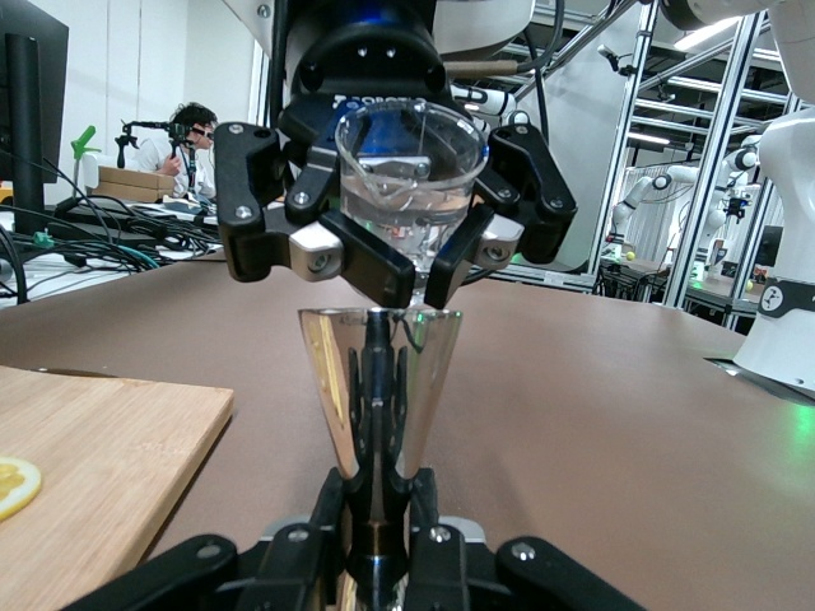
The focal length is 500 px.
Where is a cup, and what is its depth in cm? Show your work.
Location: (411, 155)
Edge pixels: (340, 162), (460, 222)
Apparent span = √((460 - 340)² + (222 - 162)²) = 134 px
Actual span ≈ 4.7 cm
Depth = focal length × actual span / apparent span = 500 × 4.7 / 134 = 17.5 cm
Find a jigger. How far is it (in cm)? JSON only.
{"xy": [380, 362], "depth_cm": 11.0}
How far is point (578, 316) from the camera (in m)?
1.019
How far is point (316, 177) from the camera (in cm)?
18.1
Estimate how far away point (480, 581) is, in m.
0.108
